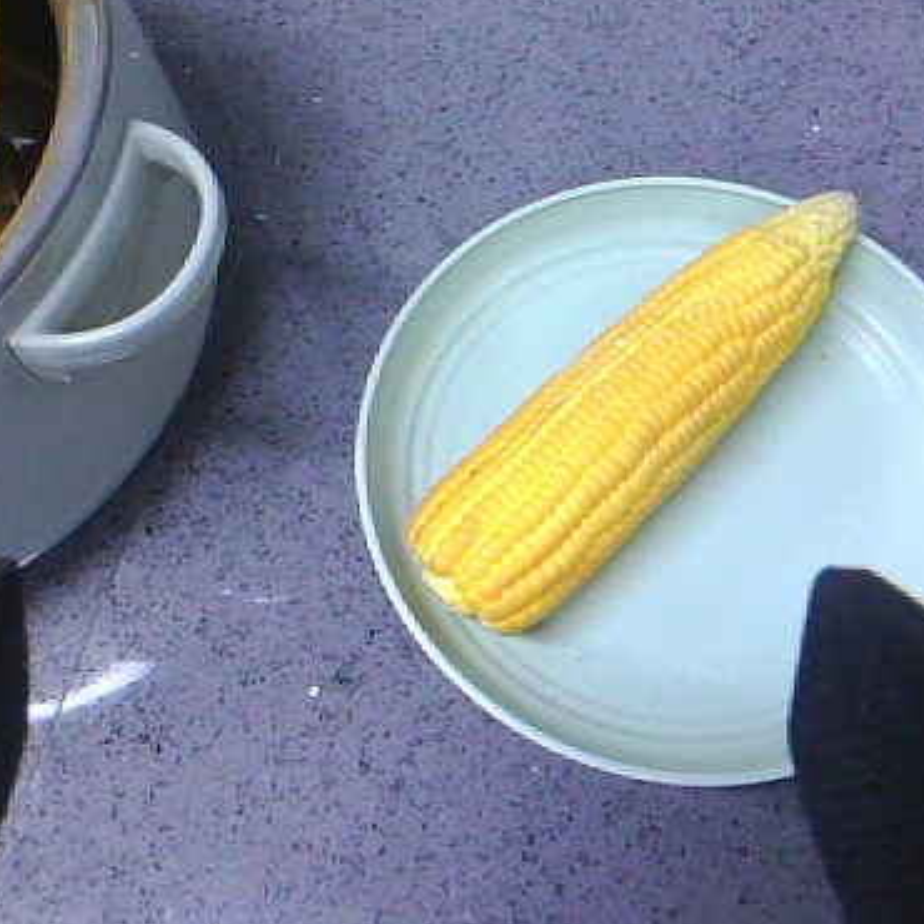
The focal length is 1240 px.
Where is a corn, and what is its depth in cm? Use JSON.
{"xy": [548, 498], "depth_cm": 35.3}
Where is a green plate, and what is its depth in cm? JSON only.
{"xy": [875, 458], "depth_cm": 39.0}
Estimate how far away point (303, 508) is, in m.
0.41
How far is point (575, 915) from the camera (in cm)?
35.0
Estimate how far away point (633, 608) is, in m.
0.38
